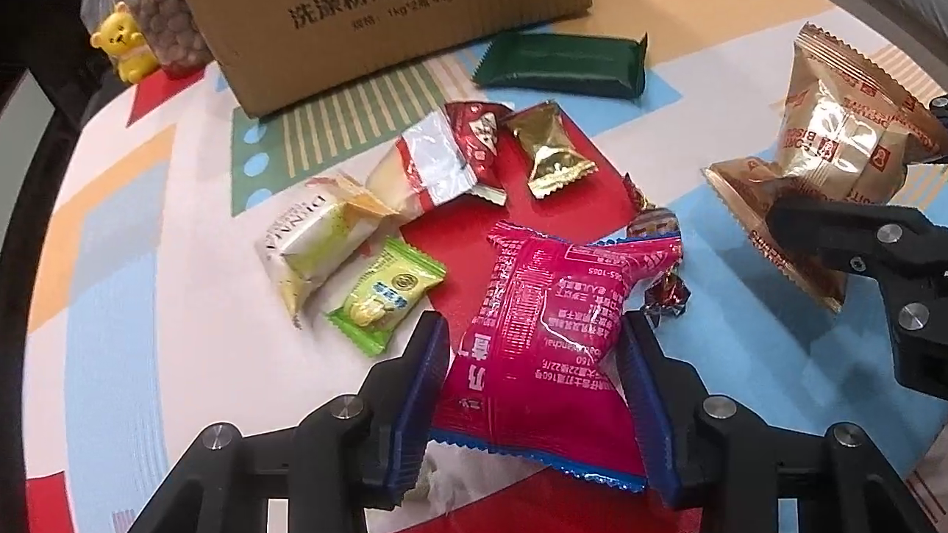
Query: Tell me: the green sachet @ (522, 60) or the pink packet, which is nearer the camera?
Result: pink packet
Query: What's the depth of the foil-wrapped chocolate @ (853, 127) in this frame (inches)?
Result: 4
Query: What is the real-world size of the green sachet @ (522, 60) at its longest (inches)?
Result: 4
